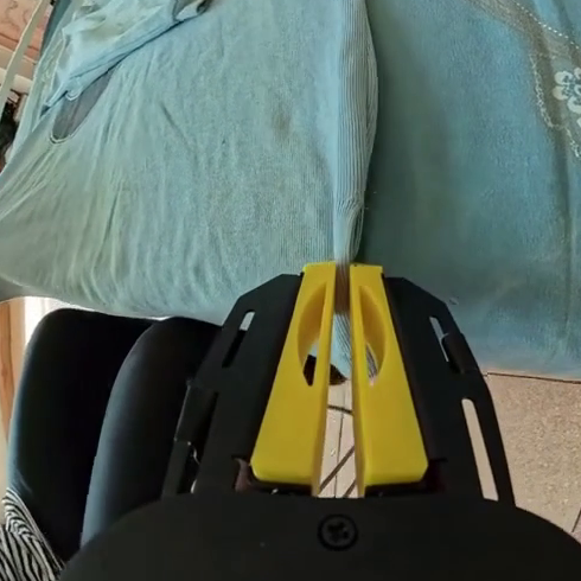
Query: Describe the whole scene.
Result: A gripper with yellow fingers and a black body reaches toward a light blue garment lying on a surface covered in blue-green fabric with a pale flower pattern. What looks like someone's legs in black clothing can be seen at the lower left, next to some striped, fringed material. Part of a tan floor shows at the lower right.
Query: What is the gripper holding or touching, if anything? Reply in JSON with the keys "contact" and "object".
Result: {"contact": true, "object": "ribbed edge of a light blue garment"}
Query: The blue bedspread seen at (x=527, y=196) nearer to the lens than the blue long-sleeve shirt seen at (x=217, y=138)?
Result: Yes
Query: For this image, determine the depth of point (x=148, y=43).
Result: Approx. 40.7 centimeters
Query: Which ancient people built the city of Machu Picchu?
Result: The Inca built Machu Picchu.
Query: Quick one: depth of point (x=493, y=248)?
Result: Approx. 18.0 centimeters
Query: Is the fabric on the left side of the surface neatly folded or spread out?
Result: It is mostly spread out, with some wrinkles and a bunched part near the top.
